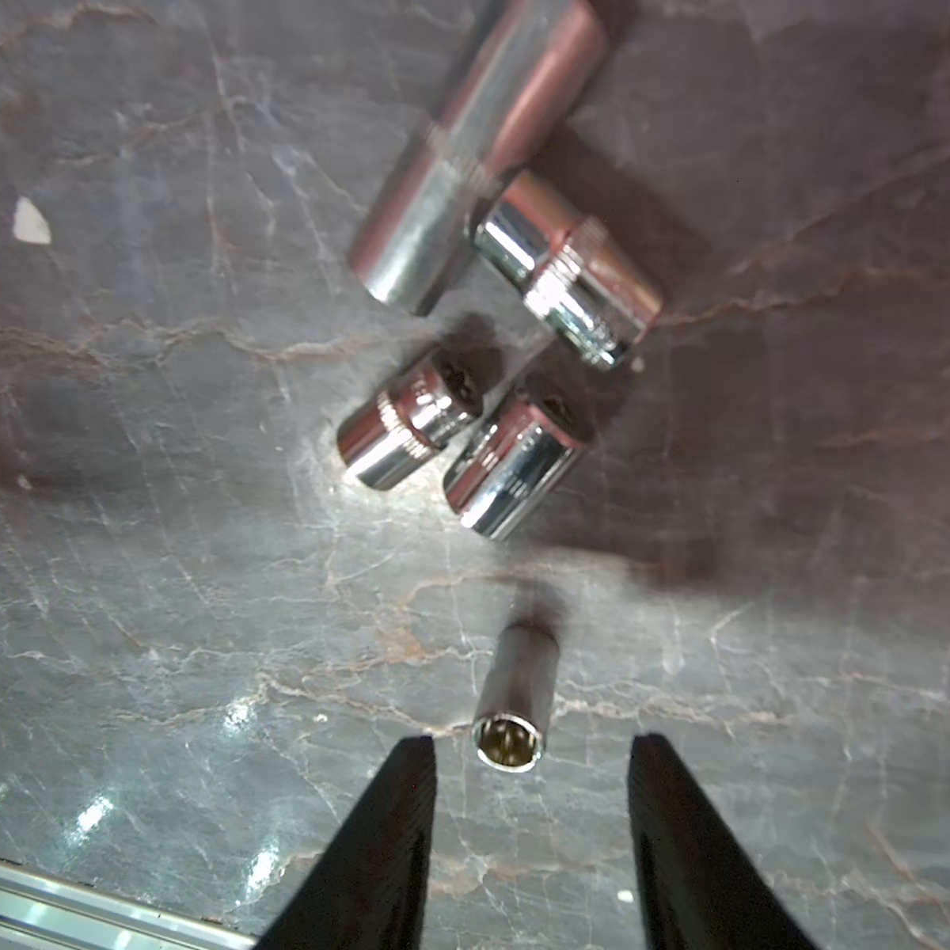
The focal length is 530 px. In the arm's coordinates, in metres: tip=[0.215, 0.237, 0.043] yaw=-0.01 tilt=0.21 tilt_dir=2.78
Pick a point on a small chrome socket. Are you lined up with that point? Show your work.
Small chrome socket: at (514, 696)
Going straight down, the gripper lands at: (542, 694)
Gap right in the image: about -0.006 m
Gap up in the image: about -0.001 m
Image right, in the arm's axes = (cos(yaw), sin(yaw)) = (cos(-0.01), sin(-0.01)) = (1.000, -0.010)
Image up, in the arm's axes = (-sin(yaw), cos(yaw)) = (0.010, 1.000)
Move = gap right * image right + gap up * image up = -0.006 * (1.000, -0.010) + (-0.001) * (0.010, 1.000) = (-0.006, -0.001) m
New position = tip + move = (0.215, 0.237) + (-0.006, -0.001) = (0.209, 0.236) m
Distance to move = sqrt((-0.006)^2 + (-0.001)^2) = 0.006 m
Lined up (within 0.02 m)? 0.006 < 0.02, so yes
